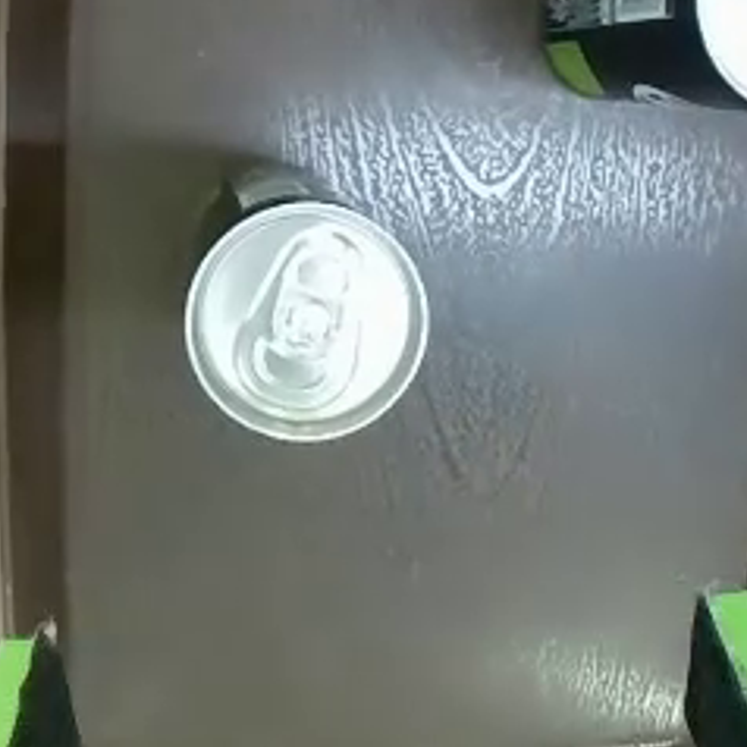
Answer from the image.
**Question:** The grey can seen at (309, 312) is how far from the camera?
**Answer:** Approximately 242 mm

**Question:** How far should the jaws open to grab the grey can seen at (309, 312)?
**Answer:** Approximately 52 mm

